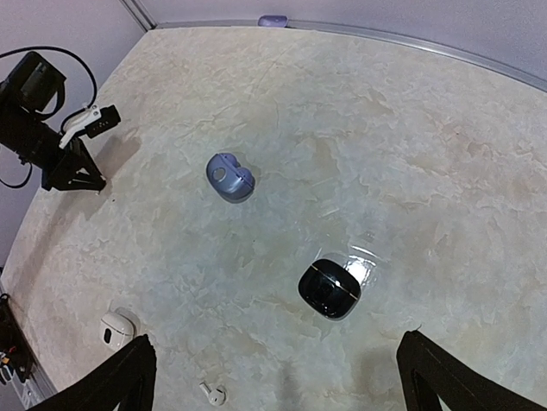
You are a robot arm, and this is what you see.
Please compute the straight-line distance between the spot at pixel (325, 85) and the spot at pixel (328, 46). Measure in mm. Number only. 84
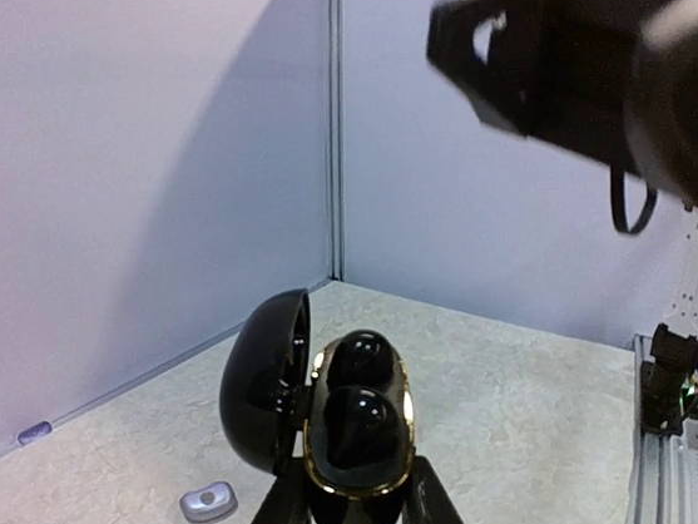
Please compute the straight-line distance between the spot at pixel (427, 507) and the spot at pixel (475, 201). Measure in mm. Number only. 848
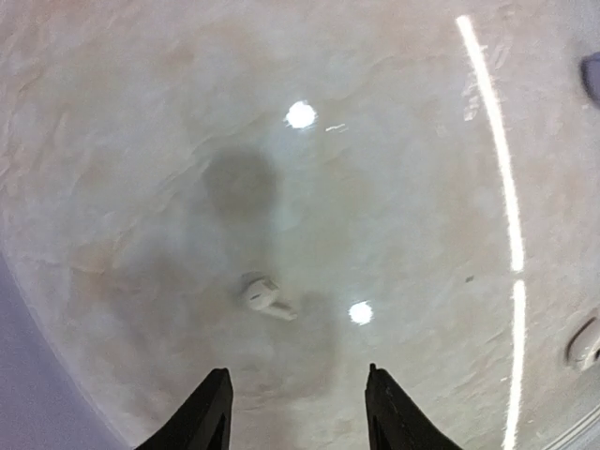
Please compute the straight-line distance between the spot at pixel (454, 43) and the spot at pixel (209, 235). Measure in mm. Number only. 179
